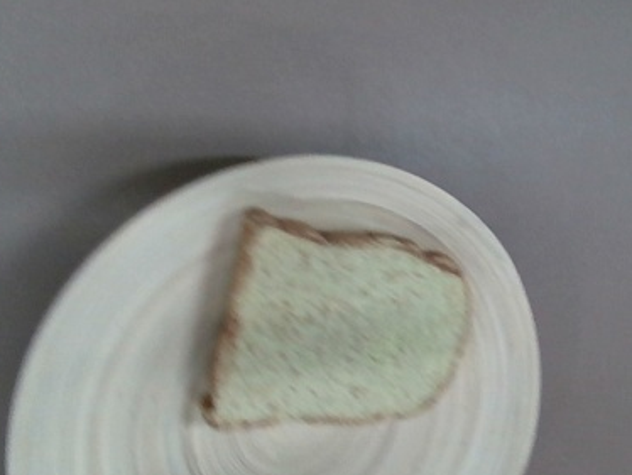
The actual distance between the surface at (x=595, y=93) and the toast at (x=337, y=327) is close to 255 millimetres.
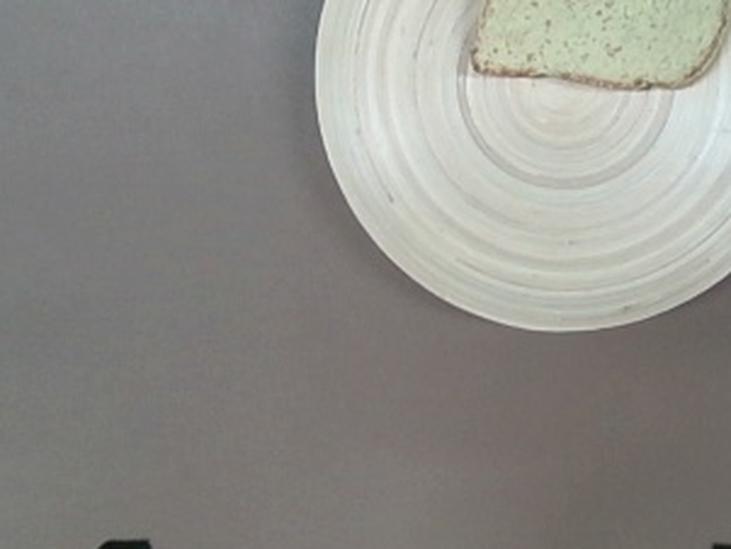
The actual distance between the surface at (x=406, y=338) and the surface at (x=292, y=292) is close to 83 millimetres.
